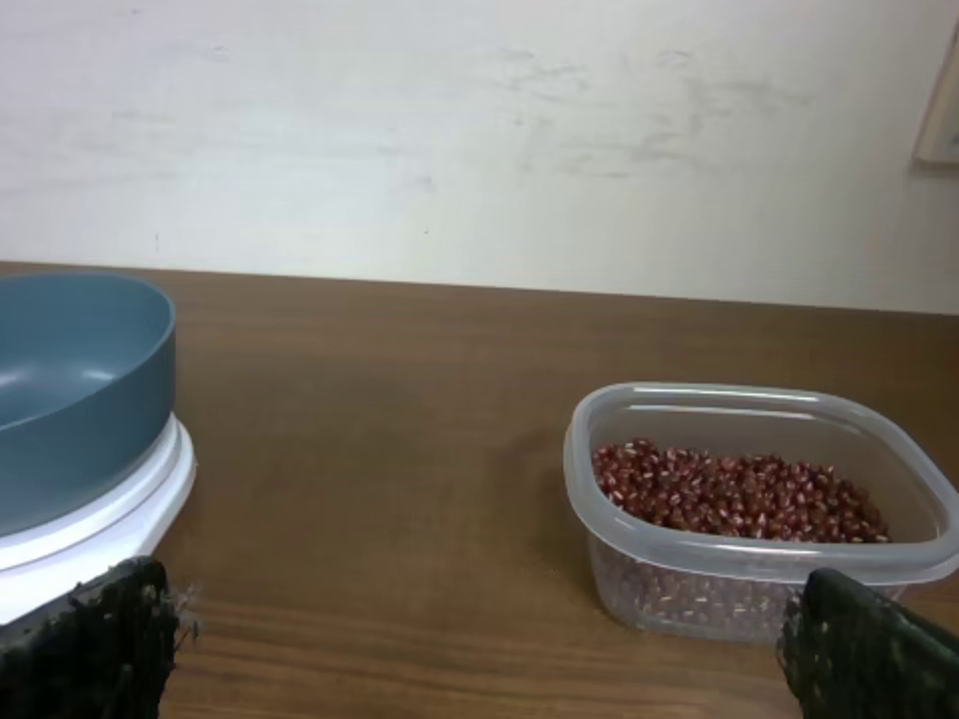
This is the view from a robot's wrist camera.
Prompt: How far should I advance the hand so its fingertips are level with the bowl at pixel 18,366?
Response: 0.255 m

Prompt: How far should you strafe to line up with the bowl at pixel 18,366?
Response: left by 0.268 m

